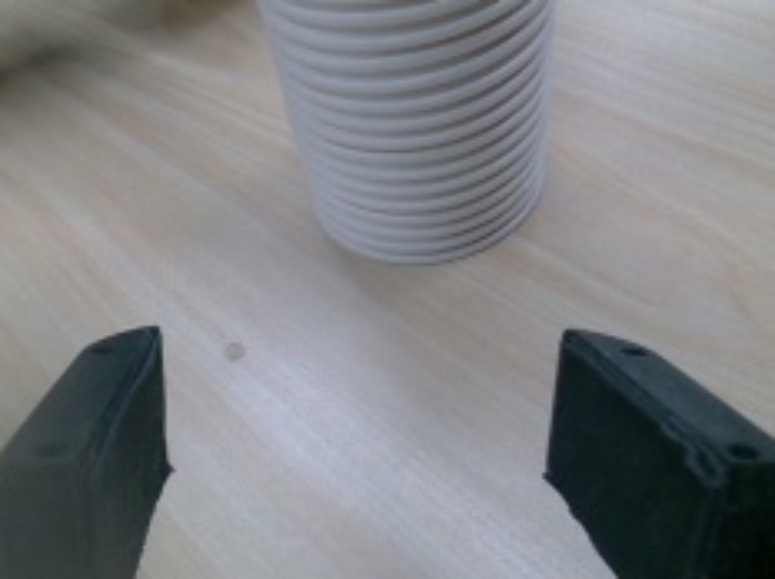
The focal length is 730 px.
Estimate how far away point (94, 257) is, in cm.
24.3
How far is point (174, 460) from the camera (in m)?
0.19
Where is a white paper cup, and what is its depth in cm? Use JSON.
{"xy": [407, 18], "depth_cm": 14.9}
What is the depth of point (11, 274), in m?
0.25
